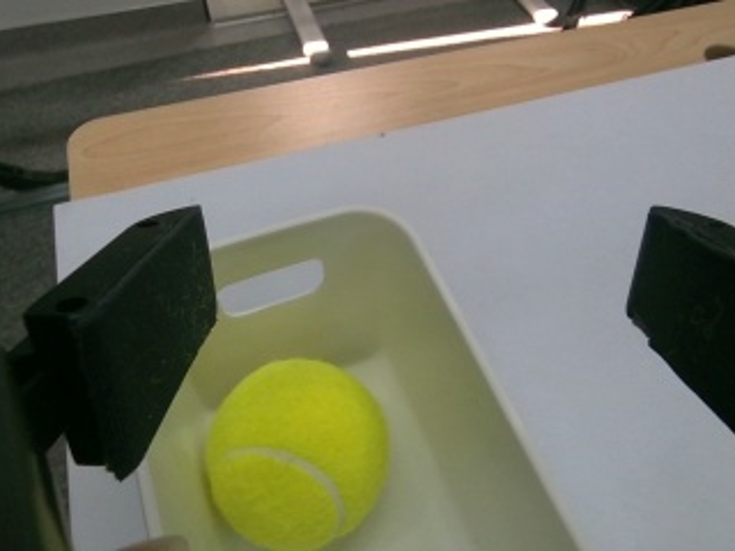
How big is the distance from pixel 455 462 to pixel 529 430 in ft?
0.166

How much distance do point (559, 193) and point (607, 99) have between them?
0.371 feet

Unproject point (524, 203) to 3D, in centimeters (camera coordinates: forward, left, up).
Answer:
(30.3, -9.7, 4.5)

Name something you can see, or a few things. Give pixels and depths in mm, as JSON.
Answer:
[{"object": "white bin", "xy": [478, 379], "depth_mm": 147}, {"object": "tennis ball", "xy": [295, 451], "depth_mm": 158}]

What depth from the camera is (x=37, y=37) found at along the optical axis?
150.5 cm

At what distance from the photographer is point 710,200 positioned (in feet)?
1.003

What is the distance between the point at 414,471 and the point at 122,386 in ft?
0.540

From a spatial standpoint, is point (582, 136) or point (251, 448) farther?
point (582, 136)

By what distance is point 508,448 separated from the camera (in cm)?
13.9

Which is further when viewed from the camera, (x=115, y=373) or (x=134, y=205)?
(x=134, y=205)

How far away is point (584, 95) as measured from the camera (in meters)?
0.364

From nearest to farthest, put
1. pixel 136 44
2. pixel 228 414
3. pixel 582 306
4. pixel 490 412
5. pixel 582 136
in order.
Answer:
pixel 490 412 < pixel 228 414 < pixel 582 306 < pixel 582 136 < pixel 136 44

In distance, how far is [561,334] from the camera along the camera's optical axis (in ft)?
0.830

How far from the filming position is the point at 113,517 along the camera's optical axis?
0.212 m

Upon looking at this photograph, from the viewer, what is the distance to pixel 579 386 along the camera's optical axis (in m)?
0.237

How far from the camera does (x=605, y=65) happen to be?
1.391 feet

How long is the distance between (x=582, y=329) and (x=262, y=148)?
0.244 metres

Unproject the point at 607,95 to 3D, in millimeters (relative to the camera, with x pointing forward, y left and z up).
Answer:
(364, -180, 135)
